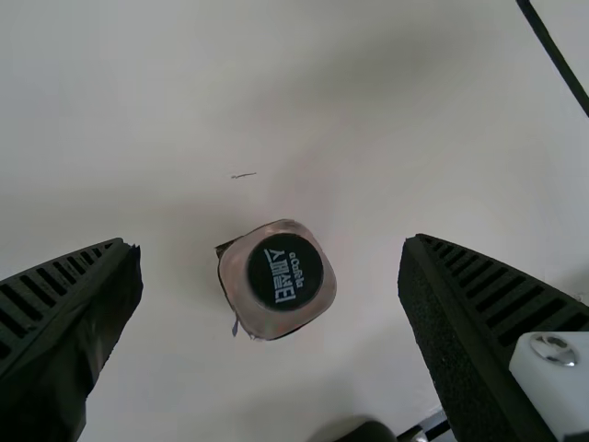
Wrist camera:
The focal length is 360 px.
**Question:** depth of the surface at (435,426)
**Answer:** About 32.6 centimeters.

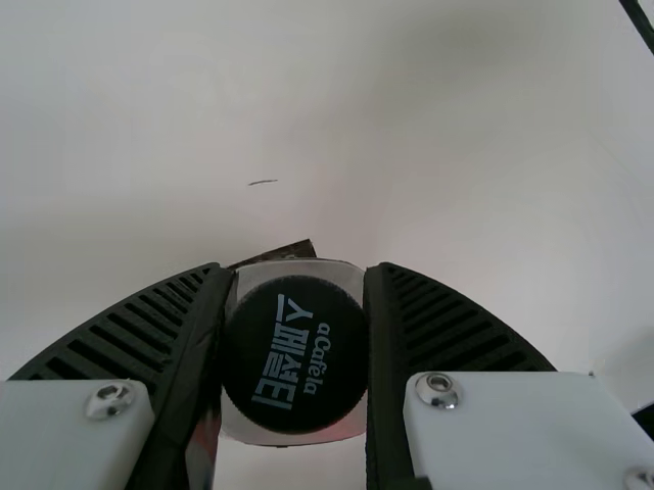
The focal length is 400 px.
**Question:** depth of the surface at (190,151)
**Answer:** About 32.1 centimeters.

